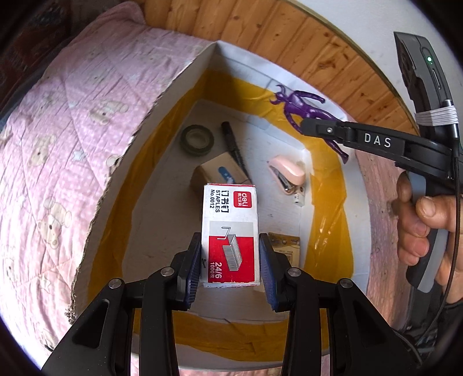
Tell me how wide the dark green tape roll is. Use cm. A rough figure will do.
5

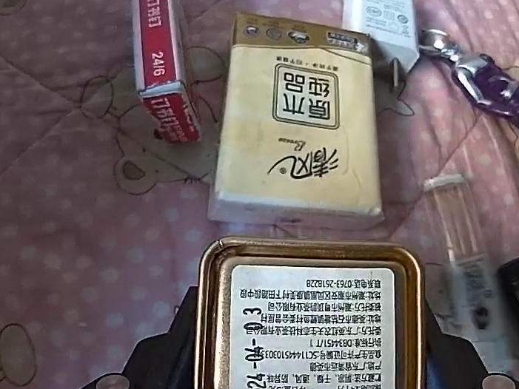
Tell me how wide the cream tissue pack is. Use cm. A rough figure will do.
5

